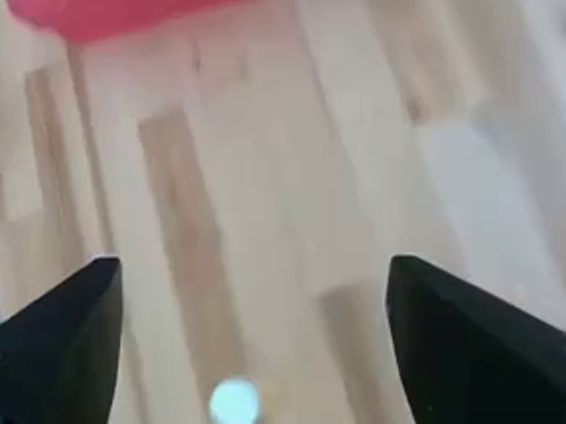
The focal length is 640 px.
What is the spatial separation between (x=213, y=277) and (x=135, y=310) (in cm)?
6.1

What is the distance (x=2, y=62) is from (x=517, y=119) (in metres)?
0.386

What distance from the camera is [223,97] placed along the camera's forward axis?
0.442 m

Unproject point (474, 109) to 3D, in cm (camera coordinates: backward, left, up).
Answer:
(-40.3, -11.3, 6.2)

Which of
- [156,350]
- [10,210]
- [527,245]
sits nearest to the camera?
[527,245]

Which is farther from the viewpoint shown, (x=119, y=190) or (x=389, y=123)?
(x=119, y=190)

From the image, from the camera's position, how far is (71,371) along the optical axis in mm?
75

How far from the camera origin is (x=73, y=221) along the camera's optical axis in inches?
17.88

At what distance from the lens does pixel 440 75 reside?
411 millimetres

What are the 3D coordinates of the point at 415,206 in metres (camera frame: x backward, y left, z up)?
(-0.402, -0.077, 0.004)

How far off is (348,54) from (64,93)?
0.217m

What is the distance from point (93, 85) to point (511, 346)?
0.442 meters

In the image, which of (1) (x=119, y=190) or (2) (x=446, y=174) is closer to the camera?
(2) (x=446, y=174)

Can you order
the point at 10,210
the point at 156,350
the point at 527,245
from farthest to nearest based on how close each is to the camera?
the point at 10,210, the point at 156,350, the point at 527,245

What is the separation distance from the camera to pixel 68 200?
1.504ft

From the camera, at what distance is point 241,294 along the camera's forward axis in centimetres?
41.7

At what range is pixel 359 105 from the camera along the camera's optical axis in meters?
0.419

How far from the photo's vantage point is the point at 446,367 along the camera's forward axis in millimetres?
88

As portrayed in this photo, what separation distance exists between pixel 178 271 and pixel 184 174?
6.7cm

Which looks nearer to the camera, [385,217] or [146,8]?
[385,217]

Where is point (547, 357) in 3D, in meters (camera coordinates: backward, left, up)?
(-0.074, -0.027, -0.015)

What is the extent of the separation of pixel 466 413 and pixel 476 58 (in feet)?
1.173

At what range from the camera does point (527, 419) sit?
0.236ft
